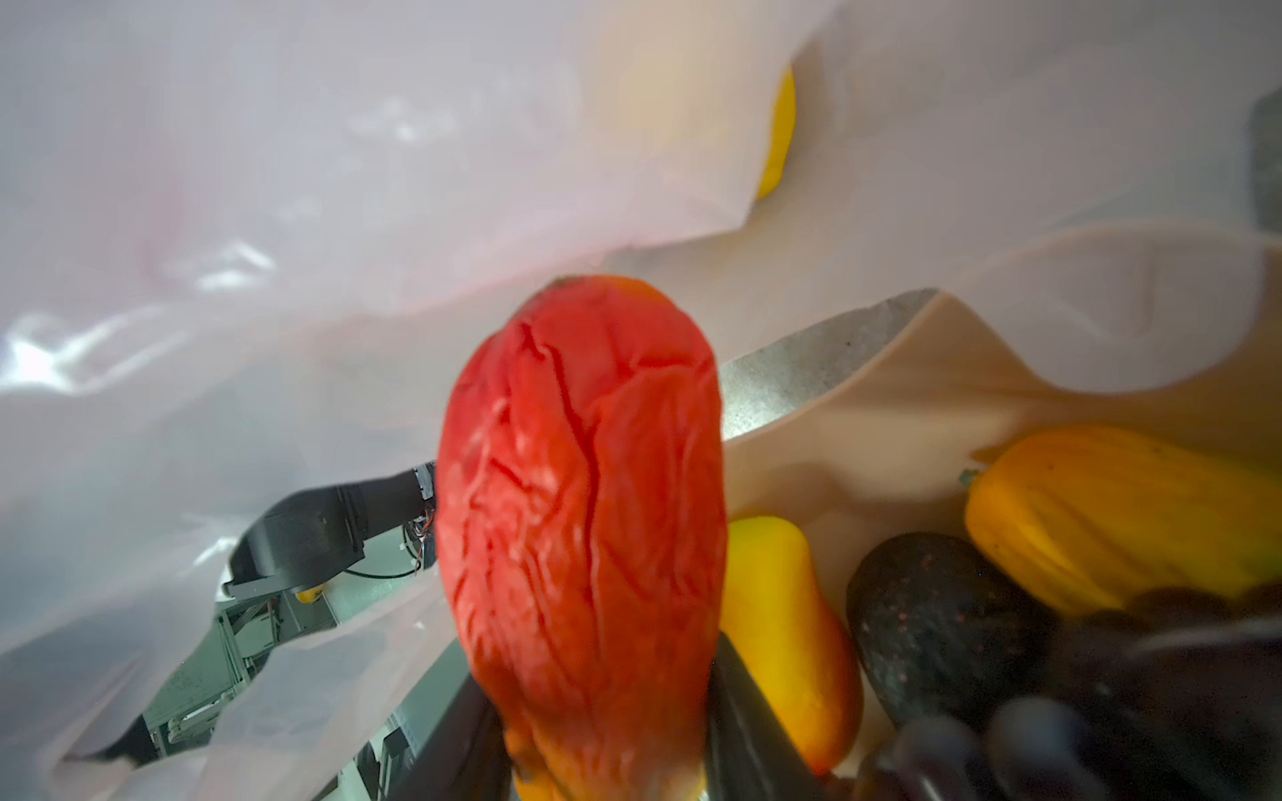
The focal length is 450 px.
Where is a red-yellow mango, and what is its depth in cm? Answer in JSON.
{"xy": [583, 499], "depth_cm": 6.3}
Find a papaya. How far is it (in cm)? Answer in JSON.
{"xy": [1110, 512], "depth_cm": 9.4}
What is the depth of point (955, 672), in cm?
11.0
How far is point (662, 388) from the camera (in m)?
0.066
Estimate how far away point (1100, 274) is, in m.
0.080
